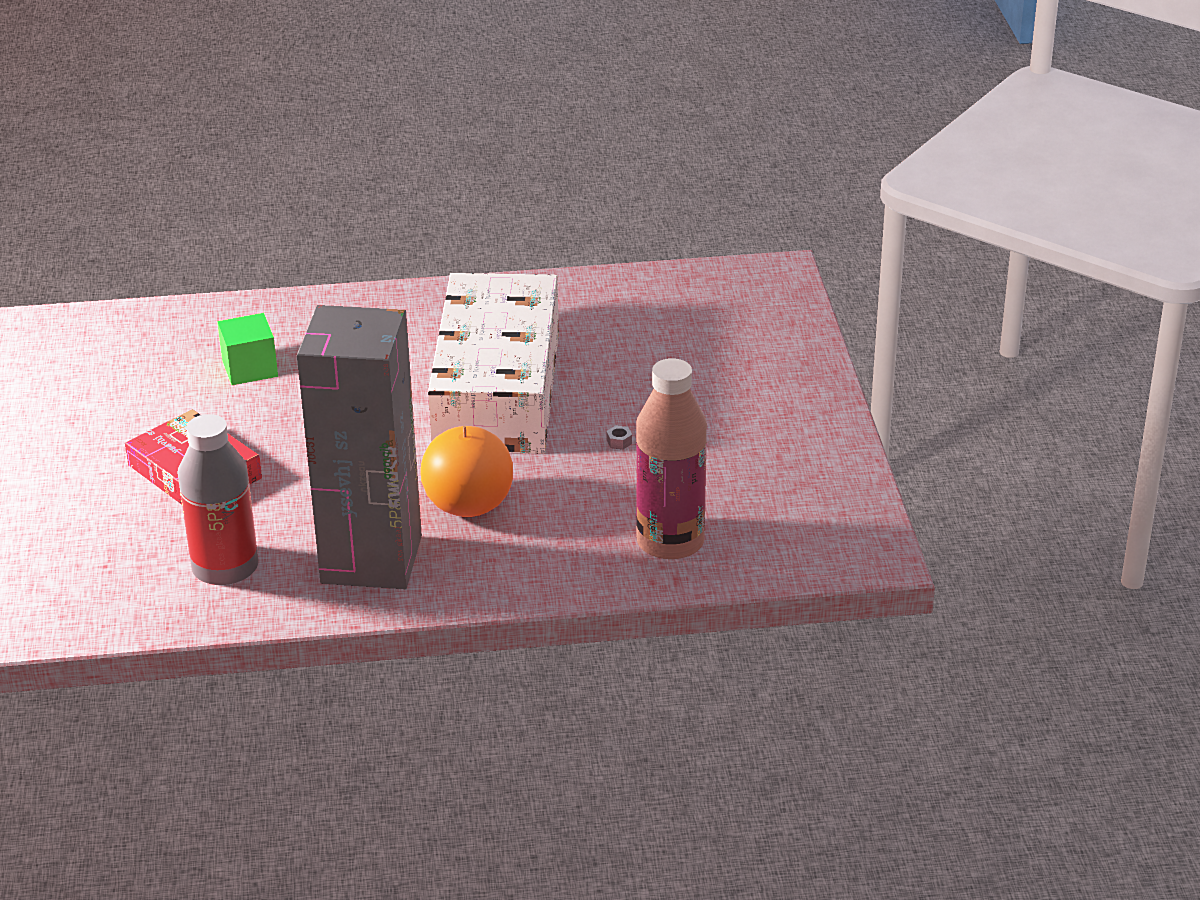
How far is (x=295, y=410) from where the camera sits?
2055 millimetres

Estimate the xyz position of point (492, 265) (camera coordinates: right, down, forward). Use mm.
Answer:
(-167, -287, 3696)

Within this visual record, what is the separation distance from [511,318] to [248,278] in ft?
5.551

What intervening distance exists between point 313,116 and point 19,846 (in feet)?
5.701

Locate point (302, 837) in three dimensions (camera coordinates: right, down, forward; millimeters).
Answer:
(-338, 441, 2706)

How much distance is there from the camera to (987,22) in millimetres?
4358

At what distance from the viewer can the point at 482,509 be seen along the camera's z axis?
190.6 centimetres

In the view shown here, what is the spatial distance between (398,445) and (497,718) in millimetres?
1125

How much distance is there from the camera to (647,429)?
5.983 ft

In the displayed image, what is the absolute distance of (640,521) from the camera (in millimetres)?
1881

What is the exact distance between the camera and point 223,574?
1.859 metres

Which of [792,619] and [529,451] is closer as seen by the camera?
[792,619]

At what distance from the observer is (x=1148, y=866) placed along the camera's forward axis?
265.6 cm

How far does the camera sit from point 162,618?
6.013 feet

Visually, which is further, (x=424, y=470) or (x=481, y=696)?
(x=481, y=696)

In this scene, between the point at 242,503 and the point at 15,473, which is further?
the point at 15,473

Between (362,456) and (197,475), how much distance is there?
0.131 meters
